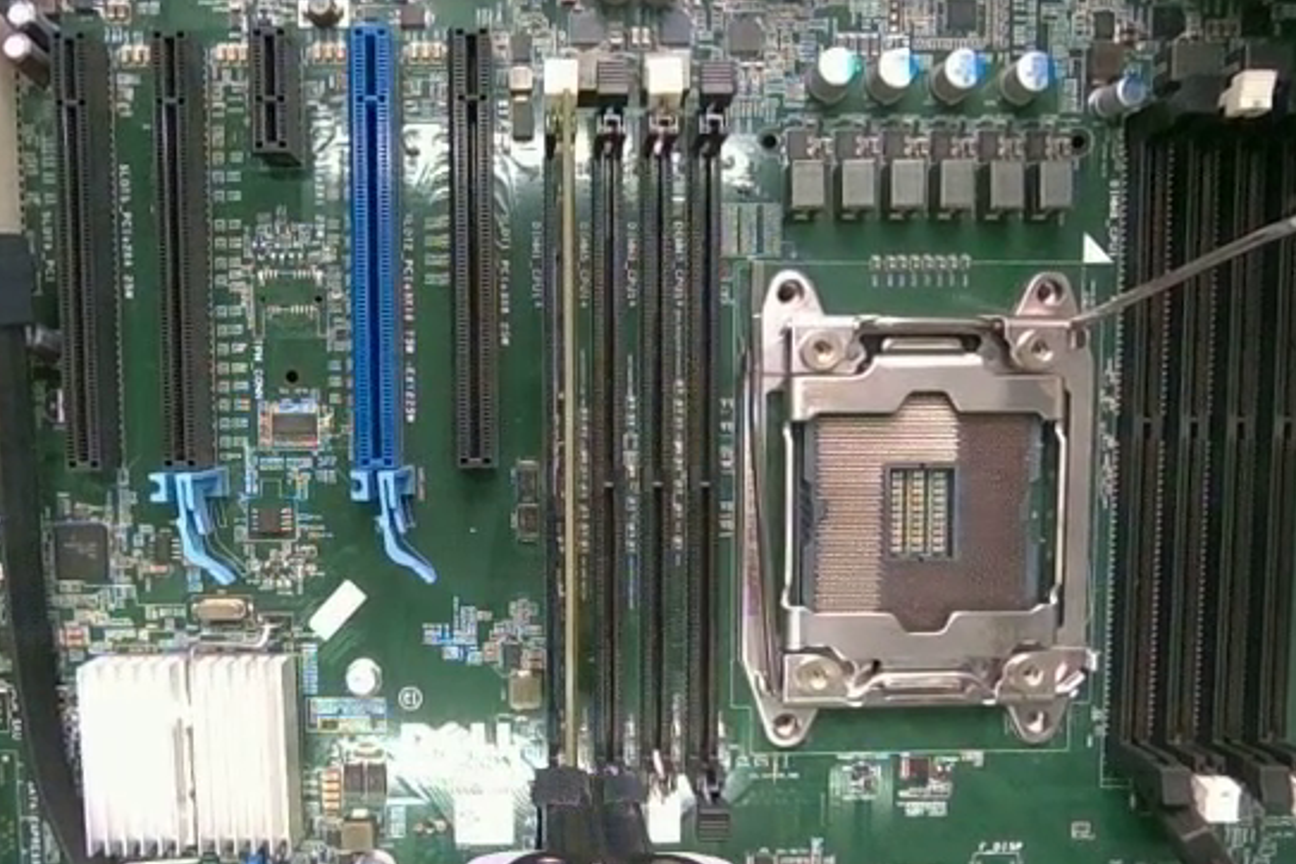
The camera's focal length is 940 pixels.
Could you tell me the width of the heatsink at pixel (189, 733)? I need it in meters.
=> 0.045 meters or so.
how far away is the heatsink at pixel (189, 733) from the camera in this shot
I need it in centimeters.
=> Estimated at 19.9 centimeters.
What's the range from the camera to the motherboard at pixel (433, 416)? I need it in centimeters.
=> Estimated at 20.4 centimeters.
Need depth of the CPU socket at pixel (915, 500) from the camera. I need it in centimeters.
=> It's 20.3 centimeters away.
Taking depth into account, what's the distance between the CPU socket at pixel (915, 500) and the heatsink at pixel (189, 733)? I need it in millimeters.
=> 163 millimeters
